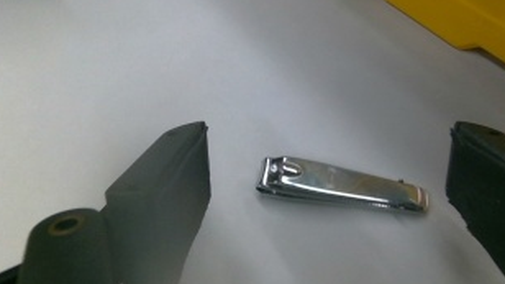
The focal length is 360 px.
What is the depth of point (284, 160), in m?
0.12
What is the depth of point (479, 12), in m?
0.14
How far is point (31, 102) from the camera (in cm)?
16.2
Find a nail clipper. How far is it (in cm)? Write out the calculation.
Pixel: (341, 186)
Opposite edges: (263, 173), (427, 196)
Apparent span = sqrt((427 - 263)^2 + (196 - 173)^2) = 166 px
True span ≈ 5.6 cm
Distance = focal length * true span / apparent span = 360 * 5.6 / 166 = 12.1 cm
